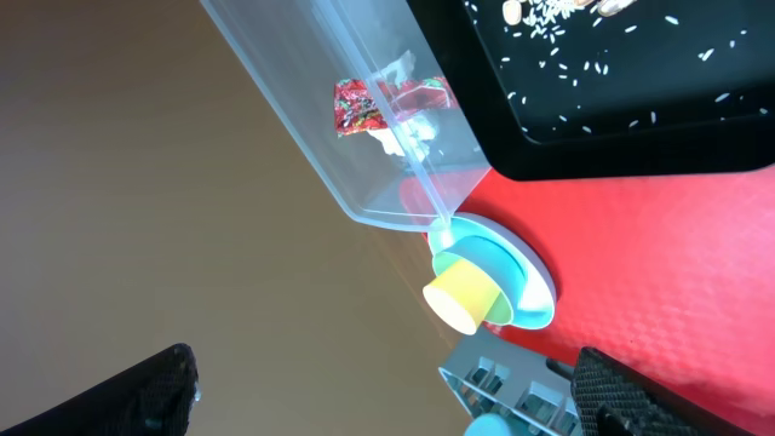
- required lateral move for the light blue plate at (x=534, y=302): right
- the yellow cup at (x=461, y=294) lateral position vs fingertips (inches; count right as positive): +3.3
- gripper advance to level with the yellow cup at (x=461, y=294) (inches): 11.2
- approach-axis distance from fingertips to the light blue plate at (x=534, y=302) (inches): 12.2
